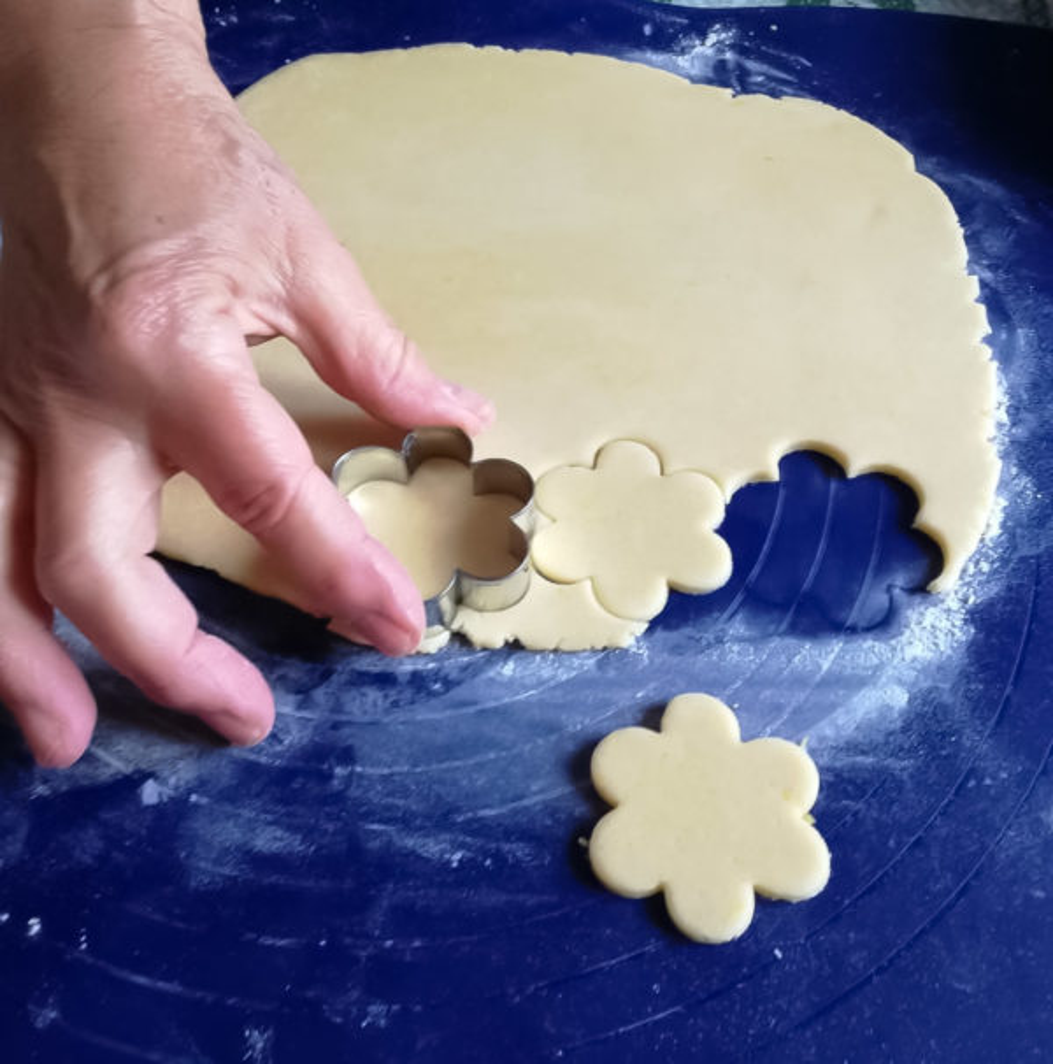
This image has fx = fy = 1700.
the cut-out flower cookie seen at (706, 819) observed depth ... 35.4 cm
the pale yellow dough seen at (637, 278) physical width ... 20.5 cm
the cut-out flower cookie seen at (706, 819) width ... 5.5 cm
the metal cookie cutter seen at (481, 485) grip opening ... 4.6 cm
